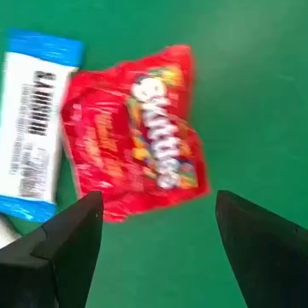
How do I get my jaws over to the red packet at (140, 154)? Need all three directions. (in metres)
Left 0.009m, up 0.009m, forward 0.035m

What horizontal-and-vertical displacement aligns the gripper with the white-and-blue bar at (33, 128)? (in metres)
Left 0.061m, up 0.022m

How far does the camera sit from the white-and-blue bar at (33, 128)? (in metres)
0.135m

